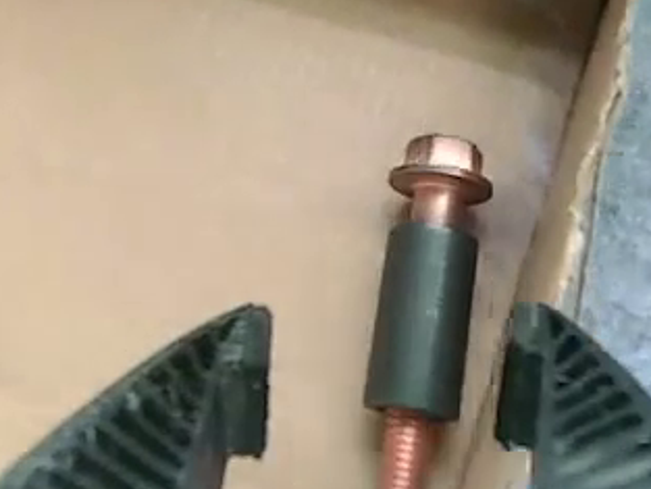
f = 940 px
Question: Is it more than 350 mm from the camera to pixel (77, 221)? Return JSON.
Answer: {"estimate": false}

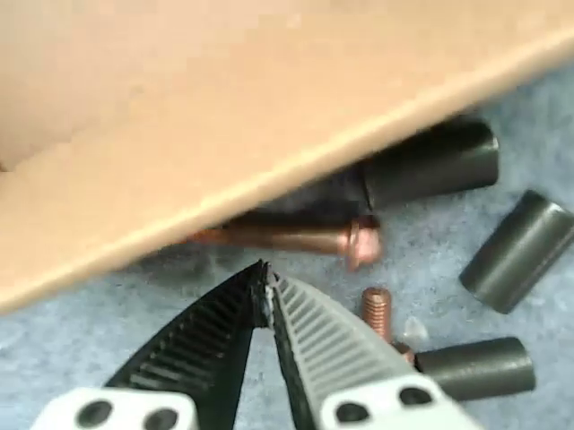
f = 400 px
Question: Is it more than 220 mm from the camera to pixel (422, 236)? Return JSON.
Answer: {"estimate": false}

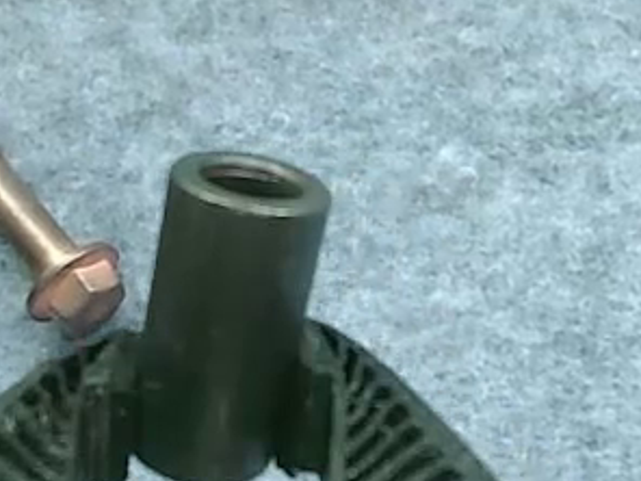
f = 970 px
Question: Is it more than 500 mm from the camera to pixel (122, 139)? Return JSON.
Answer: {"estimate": false}

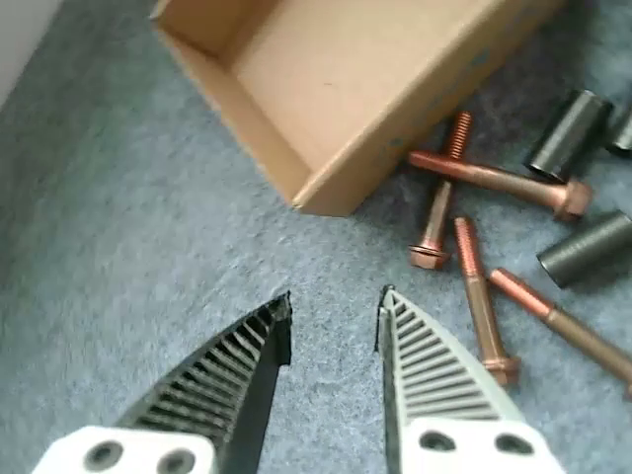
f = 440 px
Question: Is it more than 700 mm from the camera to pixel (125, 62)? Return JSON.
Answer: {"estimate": false}

